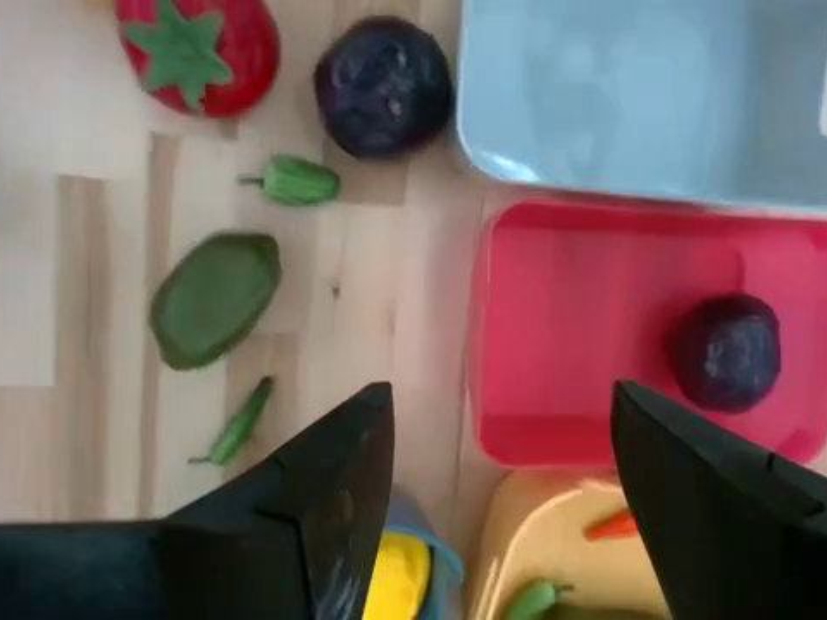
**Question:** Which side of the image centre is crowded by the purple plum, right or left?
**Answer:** Right

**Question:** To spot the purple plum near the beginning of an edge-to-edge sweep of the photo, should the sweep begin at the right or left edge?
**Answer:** Right

